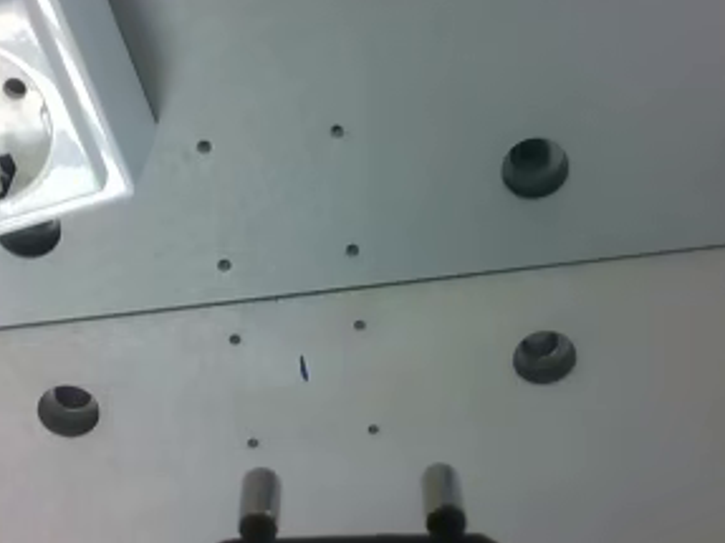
Q1. Which is nearer to us in this shot, the spot at pixel column 145, row 508 or the spot at pixel column 284, row 36? Reply in plain English.
A1. The spot at pixel column 284, row 36, by the look of it.

Q2. If you measured straight from the spot at pixel column 698, row 137 to the spot at pixel column 51, row 251 with a ruler, what would you get? Roughly is fine. Answer in a sentence.
A2. My estimate is 18 cm.

Q3. Say the depth of the spot at pixel column 51, row 251. Roughly is fine. Tell me briefly.
A3. 43 cm, roughly.

